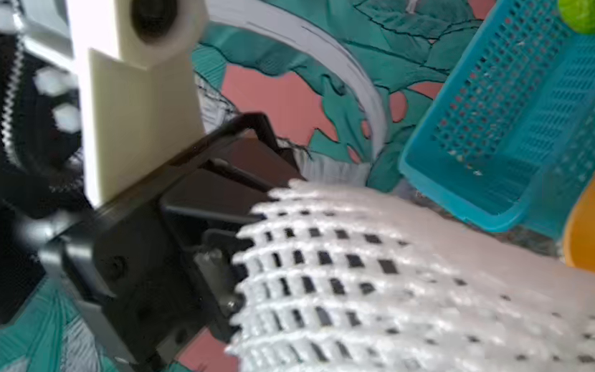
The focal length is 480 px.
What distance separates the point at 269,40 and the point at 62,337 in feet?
1.571

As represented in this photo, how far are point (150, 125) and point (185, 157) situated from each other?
20 millimetres

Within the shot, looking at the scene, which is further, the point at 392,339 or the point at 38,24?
the point at 38,24

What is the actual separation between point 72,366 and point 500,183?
0.637m

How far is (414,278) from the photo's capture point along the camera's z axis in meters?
0.100

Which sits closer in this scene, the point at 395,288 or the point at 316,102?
the point at 395,288

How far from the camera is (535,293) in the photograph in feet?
0.298

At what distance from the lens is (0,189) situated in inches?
9.00

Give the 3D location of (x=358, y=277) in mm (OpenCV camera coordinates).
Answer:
(14, 19, 106)

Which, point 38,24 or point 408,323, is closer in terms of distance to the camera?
point 408,323

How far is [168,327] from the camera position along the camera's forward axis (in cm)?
19.4

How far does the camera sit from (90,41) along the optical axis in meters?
0.154

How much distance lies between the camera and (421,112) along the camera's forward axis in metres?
0.770

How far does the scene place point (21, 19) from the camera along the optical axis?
0.550 ft

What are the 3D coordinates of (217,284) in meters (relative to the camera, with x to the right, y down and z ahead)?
(-0.026, 0.033, 0.187)

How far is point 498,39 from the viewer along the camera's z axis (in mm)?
531

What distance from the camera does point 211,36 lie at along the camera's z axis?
70.9 centimetres

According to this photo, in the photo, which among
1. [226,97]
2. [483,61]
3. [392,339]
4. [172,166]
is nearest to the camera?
[392,339]

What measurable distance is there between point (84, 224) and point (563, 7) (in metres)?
0.521

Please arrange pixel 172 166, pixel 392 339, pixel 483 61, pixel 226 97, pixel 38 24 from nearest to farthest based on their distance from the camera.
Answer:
1. pixel 392 339
2. pixel 38 24
3. pixel 172 166
4. pixel 483 61
5. pixel 226 97

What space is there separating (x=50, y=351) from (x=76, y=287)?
2.179 ft

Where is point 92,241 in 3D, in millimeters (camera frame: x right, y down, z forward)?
(-60, 16, 167)

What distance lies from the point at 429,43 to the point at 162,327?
2.215 ft
